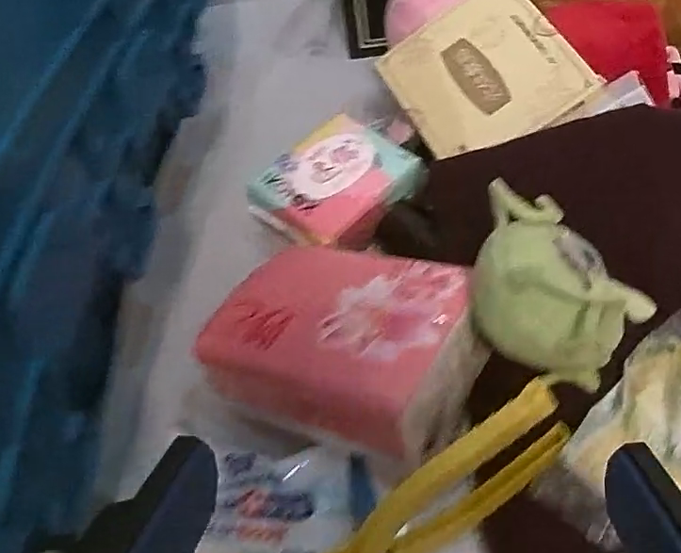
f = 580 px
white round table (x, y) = no white round table in view
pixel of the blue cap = not found
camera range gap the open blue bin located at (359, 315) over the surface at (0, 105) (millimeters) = not visible
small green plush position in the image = (549, 304)
